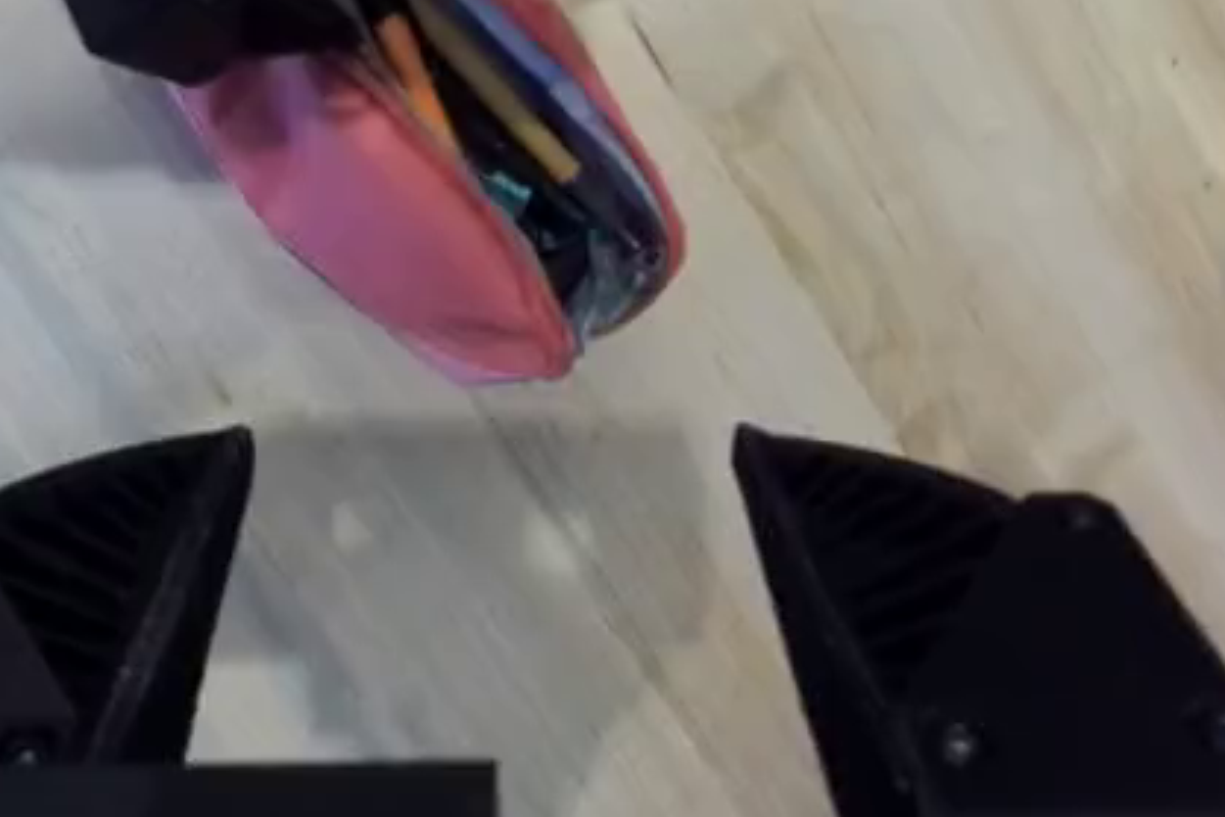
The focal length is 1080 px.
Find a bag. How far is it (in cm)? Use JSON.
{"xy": [497, 245], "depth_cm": 32.9}
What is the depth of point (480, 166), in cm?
36.9
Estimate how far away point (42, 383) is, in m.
0.389
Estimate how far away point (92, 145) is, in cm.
39.2
